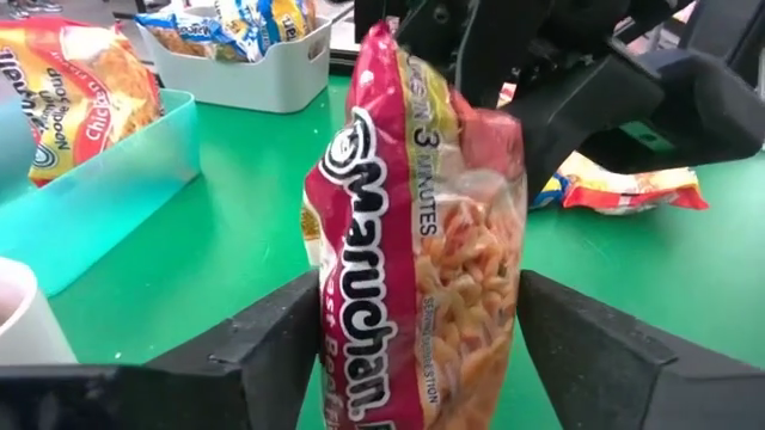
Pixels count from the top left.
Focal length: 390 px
Measured left/right from the fingertips, the red-brown Maruchan noodle packet seen at (412, 219) sits 4mm to the left.
Measured from the camera, the red-brown Maruchan noodle packet seen at (412, 219) is 85mm away.
